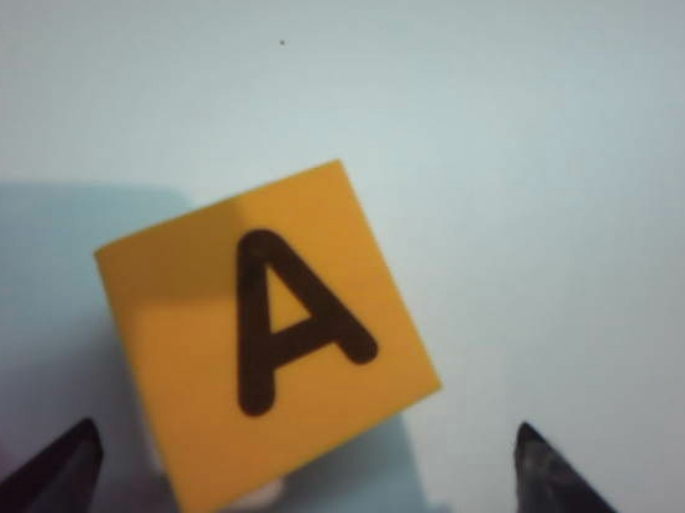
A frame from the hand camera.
- horizontal and vertical TCP correction for the yellow block at (x=268, y=332): Left by 0.6 cm, up by 1.6 cm
- the yellow block at (x=268, y=332) observed depth: 9.5 cm
